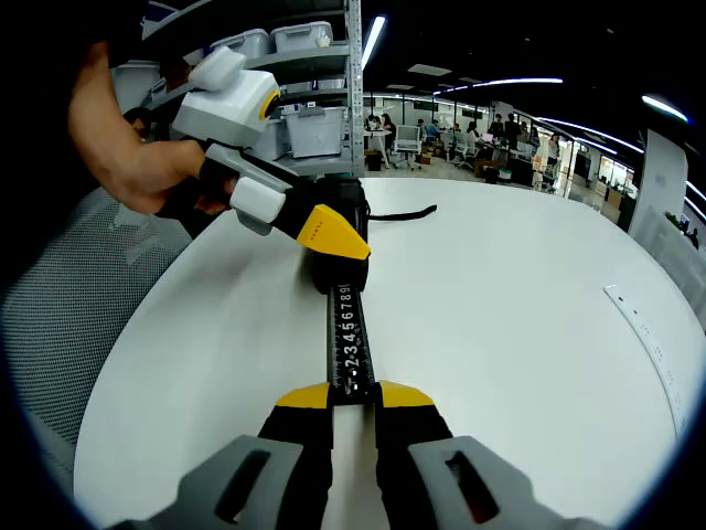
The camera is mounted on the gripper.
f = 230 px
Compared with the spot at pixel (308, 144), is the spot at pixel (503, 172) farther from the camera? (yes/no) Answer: Yes
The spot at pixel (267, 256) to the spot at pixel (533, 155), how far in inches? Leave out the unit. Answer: 222.2
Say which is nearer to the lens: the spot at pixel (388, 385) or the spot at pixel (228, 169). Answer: spot at pixel (388, 385)
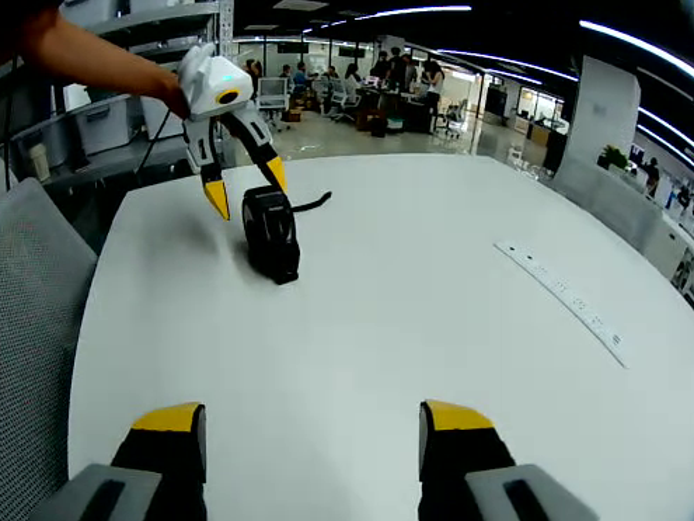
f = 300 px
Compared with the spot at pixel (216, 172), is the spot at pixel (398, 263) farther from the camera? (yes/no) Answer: Yes
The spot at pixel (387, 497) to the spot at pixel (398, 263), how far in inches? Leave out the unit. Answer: 10.6
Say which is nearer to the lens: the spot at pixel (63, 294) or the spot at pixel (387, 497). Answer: spot at pixel (387, 497)
